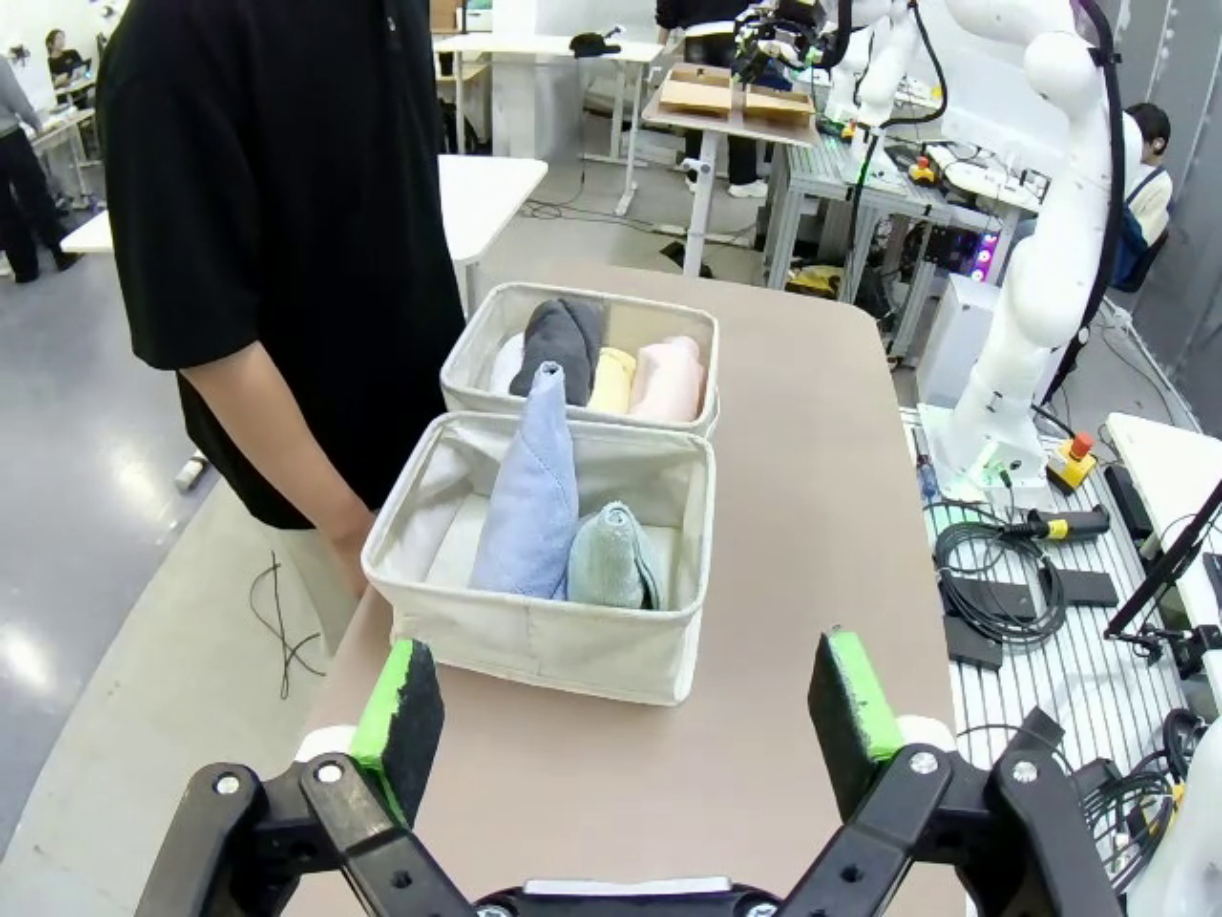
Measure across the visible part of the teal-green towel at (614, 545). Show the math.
Real size ≈ 8.1 cm
Edge pixels: (614, 503), (614, 606)
Apparent size = 606 - 503 = 103 px
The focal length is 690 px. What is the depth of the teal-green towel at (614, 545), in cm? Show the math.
Depth = focal length · real size / apparent size = 690 · 8.1 / 103 = 54.3 cm
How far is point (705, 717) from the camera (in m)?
0.585
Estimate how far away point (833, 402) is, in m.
0.935
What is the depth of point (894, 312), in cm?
246.2
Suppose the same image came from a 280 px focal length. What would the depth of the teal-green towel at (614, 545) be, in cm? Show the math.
Depth = focal length · real size / apparent size = 280 · 8.1 / 103 = 22.0 cm
